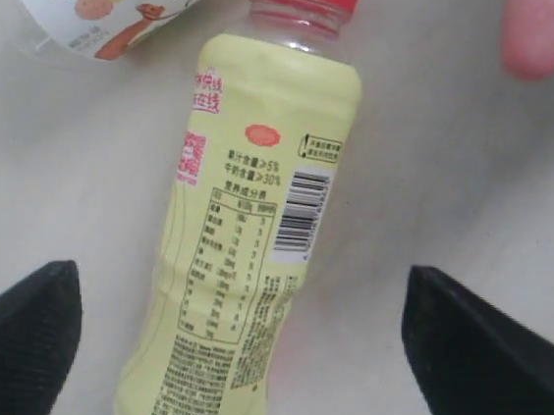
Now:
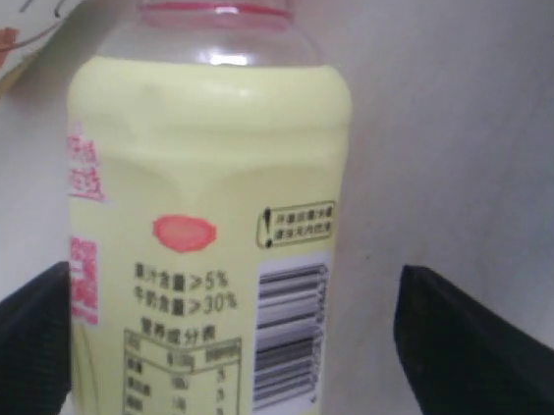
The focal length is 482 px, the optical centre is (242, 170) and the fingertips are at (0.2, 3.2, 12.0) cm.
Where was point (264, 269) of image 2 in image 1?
[298, 169]
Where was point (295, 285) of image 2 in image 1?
[311, 184]
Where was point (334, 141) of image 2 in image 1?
[349, 109]
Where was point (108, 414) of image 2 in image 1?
[190, 237]
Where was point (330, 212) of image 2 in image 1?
[338, 148]
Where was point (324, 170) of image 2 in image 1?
[341, 122]
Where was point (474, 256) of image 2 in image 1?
[414, 214]
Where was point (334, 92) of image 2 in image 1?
[354, 81]
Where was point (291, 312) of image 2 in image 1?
[305, 200]
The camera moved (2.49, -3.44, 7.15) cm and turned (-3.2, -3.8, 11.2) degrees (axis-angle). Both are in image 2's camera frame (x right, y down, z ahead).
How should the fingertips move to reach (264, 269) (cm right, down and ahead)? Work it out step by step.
Match in image 1: (298, 169)
Lens distortion: small
With the camera's turn undone = (298, 169) rotated by (3.2, 3.8, -11.2) degrees = (327, 128)
Disparity in y = 128 - 269 = -141 px
Pixels from centre = 128 - 170 = -42 px
Depth = (focal length · move down - pixels from centre · move ahead) / disparity = (482 · (-3.44) - (-42) · 7.15) / (-141) = (-1658.08 - (-300.3)) / (-141) = -1357.78 / (-141) = 9.6 cm
Right of the camera = (x - centre x) · depth / focal length = (264 - 242) · 9.6 / 482 = 0.4 cm
Down from the camera = (y - centre y) · depth / focal length = (269 - 170) · 9.6 / 482 = 2.0 cm
From the fingertips = (right, down, depth) - fingertips = (0.4, 2.0, 9.6) - (0.2, 3.2, 12.0) = (0.2, -1.2, -2.4) cm
Between the fingers? no
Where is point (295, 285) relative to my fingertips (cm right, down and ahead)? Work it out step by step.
Match in image 1: (311, 184)
Lens distortion: small
With the camera's turn undone = (311, 184) rotated by (3.2, 3.8, -11.2) degrees = (343, 140)
Disparity in y = 140 - 285 = -145 px
Pixels from centre = 140 - 170 = -30 px
Depth = (focal length · move down - pixels from centre · move ahead) / disparity = (482 · (-3.44) - (-30) · 7.15) / (-145) = (-1658.08 - (-214.5)) / (-145) = -1443.58 / (-145) = 10.0 cm
Right of the camera = (x - centre x) · depth / focal length = (295 - 242) · 10.0 / 482 = 1.1 cm
Down from the camera = (y - centre y) · depth / focal length = (285 - 170) · 10.0 / 482 = 2.4 cm
From the fingertips = (right, down, depth) - fingertips = (1.1, 2.4, 10.0) - (0.2, 3.2, 12.0) = (0.9, -0.8, -2.0) cm
Between the fingers? maybe
